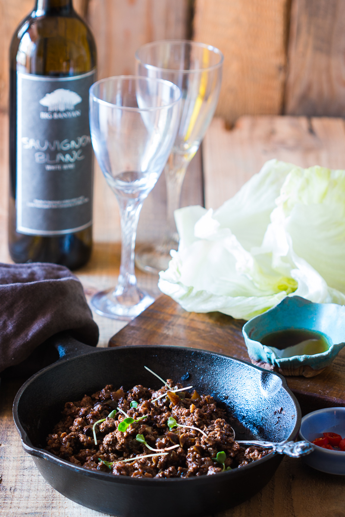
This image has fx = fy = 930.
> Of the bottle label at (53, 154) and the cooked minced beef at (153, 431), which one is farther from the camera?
The bottle label
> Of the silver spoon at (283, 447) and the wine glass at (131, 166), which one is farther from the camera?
The wine glass
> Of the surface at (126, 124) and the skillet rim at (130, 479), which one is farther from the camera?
The surface at (126, 124)
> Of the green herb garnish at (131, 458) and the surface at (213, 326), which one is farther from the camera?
The surface at (213, 326)
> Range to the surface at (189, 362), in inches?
Approx. 27.1 in
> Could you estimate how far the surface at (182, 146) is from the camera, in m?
Approx. 0.915 m
